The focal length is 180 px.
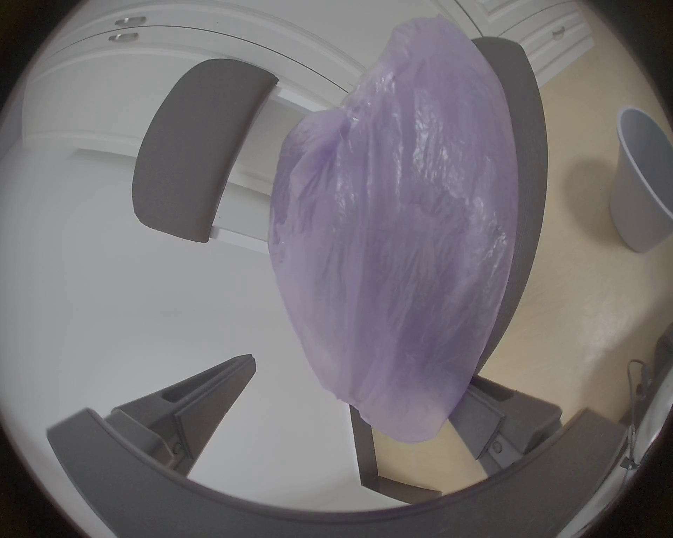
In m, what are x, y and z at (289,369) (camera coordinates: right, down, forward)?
(-0.153, 0.332, 0.548)

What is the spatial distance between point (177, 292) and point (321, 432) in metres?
0.655

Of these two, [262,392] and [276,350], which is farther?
[276,350]

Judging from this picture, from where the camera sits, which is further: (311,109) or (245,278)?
(245,278)

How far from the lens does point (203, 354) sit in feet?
1.400

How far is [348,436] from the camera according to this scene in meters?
0.518

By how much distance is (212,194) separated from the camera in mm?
282

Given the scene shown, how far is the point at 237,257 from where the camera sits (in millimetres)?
638

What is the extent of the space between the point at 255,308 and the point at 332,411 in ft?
1.507

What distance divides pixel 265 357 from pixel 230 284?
0.896 ft

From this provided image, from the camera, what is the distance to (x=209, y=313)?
0.493 metres

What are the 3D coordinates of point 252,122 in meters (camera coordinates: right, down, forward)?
(-0.166, -0.300, 0.286)

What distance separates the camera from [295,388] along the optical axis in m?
0.525

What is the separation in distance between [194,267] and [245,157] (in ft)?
1.297

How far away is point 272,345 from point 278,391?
0.492ft

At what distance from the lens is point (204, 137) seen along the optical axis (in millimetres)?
238

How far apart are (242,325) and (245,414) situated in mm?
272

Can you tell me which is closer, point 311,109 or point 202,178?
point 202,178

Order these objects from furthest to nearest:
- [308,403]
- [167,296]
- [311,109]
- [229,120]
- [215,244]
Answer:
[215,244] → [308,403] → [167,296] → [311,109] → [229,120]

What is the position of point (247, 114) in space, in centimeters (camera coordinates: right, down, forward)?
(-17.0, -30.4, 26.4)

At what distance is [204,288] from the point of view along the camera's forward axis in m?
0.516

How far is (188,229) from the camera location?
0.280m

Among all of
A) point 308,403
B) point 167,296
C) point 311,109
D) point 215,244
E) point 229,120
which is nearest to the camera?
point 229,120
